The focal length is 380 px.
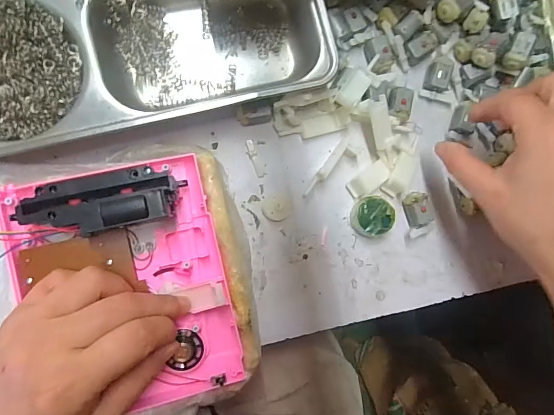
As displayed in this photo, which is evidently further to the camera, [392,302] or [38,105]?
[392,302]

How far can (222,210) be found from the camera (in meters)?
0.268

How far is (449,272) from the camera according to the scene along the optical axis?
0.332m

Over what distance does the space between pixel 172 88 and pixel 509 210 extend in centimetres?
25.4

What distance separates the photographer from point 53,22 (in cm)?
25.4

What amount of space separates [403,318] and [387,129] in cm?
84.0

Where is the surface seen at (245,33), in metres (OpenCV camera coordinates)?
(-0.025, -0.142, 0.305)

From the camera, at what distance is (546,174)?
0.728 feet

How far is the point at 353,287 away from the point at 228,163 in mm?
149

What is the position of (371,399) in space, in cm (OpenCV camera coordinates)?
(25.1, 51.1, 99.7)

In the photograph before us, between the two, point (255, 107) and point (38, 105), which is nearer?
point (38, 105)

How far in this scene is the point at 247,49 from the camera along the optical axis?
30.6 cm

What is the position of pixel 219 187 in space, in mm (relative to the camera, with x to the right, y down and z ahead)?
(-41, -14, 272)

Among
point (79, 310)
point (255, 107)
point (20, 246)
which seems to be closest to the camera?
point (79, 310)

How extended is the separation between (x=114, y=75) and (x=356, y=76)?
187mm

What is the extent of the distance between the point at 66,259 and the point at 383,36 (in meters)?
0.298

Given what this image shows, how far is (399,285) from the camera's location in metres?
0.324

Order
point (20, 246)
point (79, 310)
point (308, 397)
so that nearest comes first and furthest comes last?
point (79, 310), point (20, 246), point (308, 397)

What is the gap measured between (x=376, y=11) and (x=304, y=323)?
0.270m

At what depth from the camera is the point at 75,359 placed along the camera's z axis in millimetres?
191

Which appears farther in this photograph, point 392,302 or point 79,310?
point 392,302

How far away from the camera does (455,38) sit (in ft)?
1.082

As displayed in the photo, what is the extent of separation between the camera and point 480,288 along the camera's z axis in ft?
1.097
